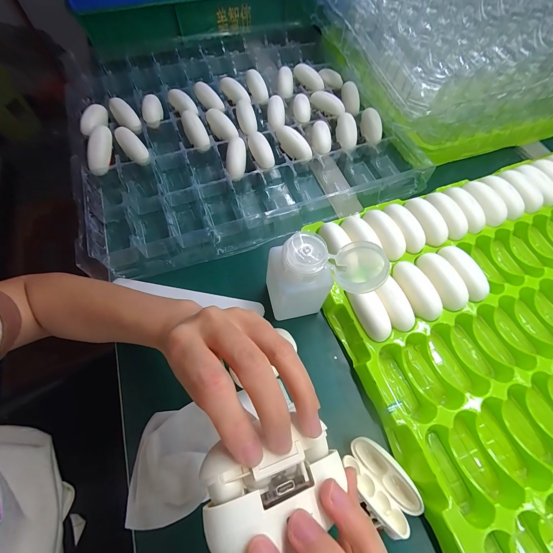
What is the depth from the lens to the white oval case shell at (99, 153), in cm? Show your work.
Edges: (102, 125), (96, 175)
True size parallel to the image plane ~ 6.8 cm
Apparent size = sqrt((102 - 96)**2 + (175 - 125)**2) = 50 px
Focal length ~ 260 px
Distance from the camera = focal length * true size / apparent size = 260 * 6.8 / 50 = 35.4 cm
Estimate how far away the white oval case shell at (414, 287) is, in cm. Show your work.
Edges: (401, 261), (435, 320)
True size parallel to the image plane ~ 7.1 cm
Apparent size = sqrt((435 - 401)**2 + (320 - 261)**2) = 68 px
Distance from the camera = focal length * true size / apparent size = 260 * 7.1 / 68 = 27.1 cm
